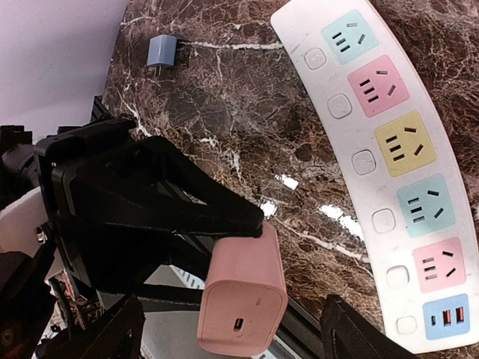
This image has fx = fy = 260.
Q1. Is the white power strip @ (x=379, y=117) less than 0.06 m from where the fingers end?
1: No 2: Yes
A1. 1: No

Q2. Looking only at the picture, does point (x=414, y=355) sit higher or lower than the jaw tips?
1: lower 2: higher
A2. 1: lower

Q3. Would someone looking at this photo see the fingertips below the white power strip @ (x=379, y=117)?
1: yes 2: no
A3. 1: yes

